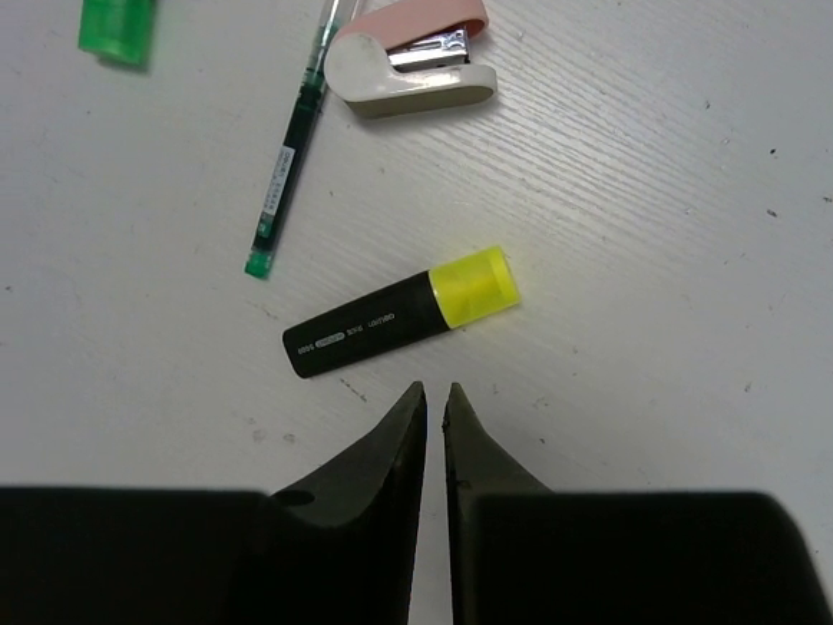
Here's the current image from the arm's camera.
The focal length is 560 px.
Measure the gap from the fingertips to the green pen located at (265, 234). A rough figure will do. ~14 cm
